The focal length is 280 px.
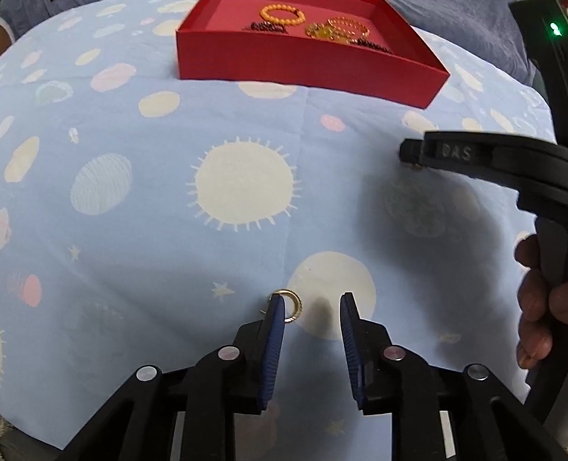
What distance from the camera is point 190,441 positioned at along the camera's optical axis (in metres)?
0.046

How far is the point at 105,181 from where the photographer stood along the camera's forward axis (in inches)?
5.99

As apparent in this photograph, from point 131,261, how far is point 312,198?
0.112 m

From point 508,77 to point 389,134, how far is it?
52.3cm

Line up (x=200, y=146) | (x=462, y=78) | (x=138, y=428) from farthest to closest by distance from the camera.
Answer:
1. (x=462, y=78)
2. (x=200, y=146)
3. (x=138, y=428)

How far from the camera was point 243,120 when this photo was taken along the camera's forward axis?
18.9cm

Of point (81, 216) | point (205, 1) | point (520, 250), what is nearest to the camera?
point (520, 250)

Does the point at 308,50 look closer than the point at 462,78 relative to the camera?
Yes

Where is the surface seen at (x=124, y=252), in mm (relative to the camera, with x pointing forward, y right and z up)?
(136, -89, -12)

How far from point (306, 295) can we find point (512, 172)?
112mm

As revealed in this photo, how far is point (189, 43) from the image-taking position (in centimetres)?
16.9

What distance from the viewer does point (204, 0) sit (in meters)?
0.208

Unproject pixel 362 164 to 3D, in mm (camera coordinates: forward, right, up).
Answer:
(187, 55, 47)

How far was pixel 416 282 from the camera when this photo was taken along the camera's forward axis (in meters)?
0.154

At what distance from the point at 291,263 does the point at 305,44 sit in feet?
0.535

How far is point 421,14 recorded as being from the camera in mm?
640

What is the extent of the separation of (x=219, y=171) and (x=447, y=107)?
25.9 centimetres

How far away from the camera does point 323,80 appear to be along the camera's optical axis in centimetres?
21.3

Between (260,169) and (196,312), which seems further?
(260,169)

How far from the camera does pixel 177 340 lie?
0.122 metres

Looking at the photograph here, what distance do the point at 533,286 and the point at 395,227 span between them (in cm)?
9.5

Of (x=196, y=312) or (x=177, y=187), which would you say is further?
(x=177, y=187)

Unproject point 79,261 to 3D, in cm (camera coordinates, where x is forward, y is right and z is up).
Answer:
(12.8, -12.0, -1.8)
